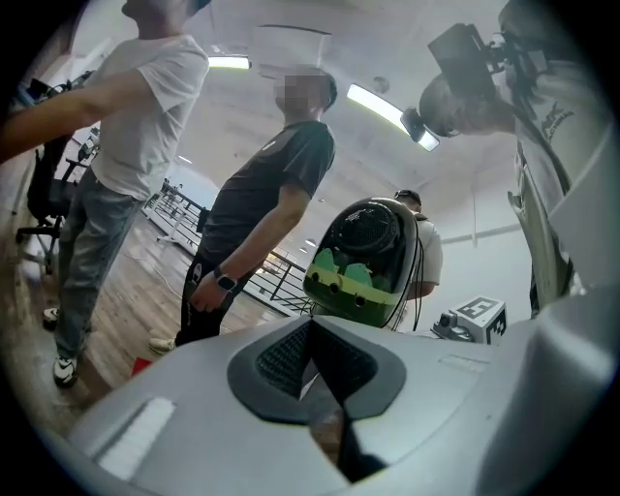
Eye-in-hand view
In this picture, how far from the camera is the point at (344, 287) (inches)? Looks like 14.5 inches.
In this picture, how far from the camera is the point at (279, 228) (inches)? Looks like 16.1 inches.
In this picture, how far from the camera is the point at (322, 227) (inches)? Looks like 151.5 inches.
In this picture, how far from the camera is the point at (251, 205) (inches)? Looks like 17.7 inches.
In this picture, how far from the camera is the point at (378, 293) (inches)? Looks like 12.9 inches.
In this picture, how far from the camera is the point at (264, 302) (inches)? Looks like 105.6 inches.
